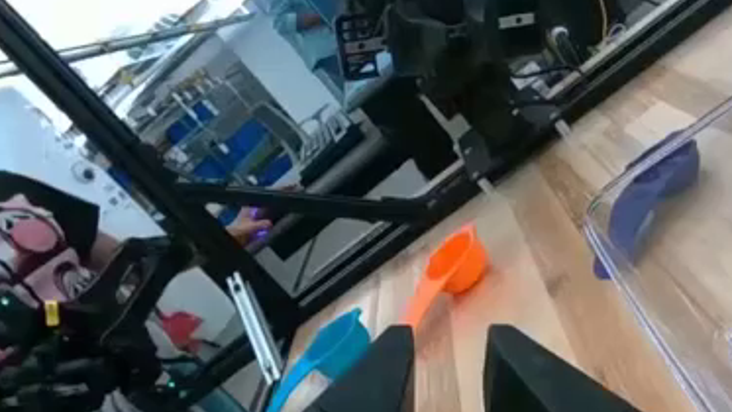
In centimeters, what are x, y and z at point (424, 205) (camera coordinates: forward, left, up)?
(77.9, -7.3, 0.0)

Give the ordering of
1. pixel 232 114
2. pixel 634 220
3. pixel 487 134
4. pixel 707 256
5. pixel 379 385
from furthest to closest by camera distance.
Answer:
pixel 232 114 → pixel 487 134 → pixel 634 220 → pixel 707 256 → pixel 379 385

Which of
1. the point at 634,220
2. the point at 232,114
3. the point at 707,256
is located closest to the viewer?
the point at 707,256

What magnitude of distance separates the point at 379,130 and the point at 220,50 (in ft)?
12.88

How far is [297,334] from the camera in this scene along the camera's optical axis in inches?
32.03

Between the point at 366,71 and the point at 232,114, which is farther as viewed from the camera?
the point at 232,114

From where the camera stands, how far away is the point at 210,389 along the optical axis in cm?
88.0

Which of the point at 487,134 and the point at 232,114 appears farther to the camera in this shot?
the point at 232,114

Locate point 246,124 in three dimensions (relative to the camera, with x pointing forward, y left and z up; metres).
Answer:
(4.849, 0.886, 0.601)

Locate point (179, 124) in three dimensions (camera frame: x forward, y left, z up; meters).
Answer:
(4.813, 1.370, 0.595)

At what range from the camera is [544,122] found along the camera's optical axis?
28.30 inches

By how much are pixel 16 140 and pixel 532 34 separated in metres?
4.73

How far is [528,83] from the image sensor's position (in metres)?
0.79

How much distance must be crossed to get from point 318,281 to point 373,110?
0.37 meters

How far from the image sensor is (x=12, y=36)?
0.74 m

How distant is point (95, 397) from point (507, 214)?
57.3cm

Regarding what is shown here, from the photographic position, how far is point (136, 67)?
4753mm

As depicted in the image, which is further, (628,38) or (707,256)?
(628,38)

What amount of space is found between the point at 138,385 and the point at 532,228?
61.2 centimetres

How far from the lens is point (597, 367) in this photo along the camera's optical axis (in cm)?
37.0

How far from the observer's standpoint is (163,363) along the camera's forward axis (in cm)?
91.4

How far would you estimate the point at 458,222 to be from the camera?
0.73 meters

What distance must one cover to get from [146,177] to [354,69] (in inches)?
13.27
